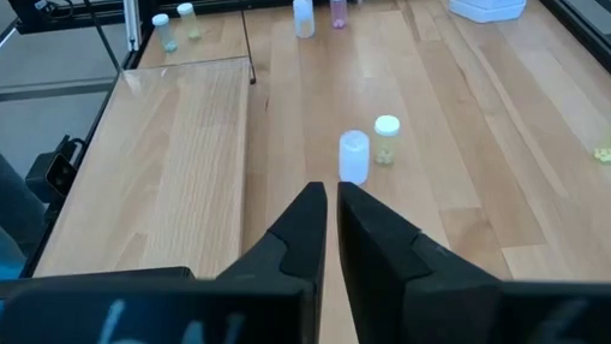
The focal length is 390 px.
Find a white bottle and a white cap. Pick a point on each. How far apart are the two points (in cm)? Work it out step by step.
White bottle: pixel (355, 141), depth: about 41.8 cm
White cap: pixel (387, 122), depth: about 43.3 cm
Gap in the image plane: about 4.3 cm
Depth gap = 43.3 - 41.8 = 1.5 cm
Total distance = sqrt(gap in the image plane^2 + depth gap^2) = sqrt(4.3^2 + 1.5^2) = 4.6 cm
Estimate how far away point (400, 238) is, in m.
0.073
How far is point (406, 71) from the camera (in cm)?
58.9
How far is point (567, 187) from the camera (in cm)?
42.2
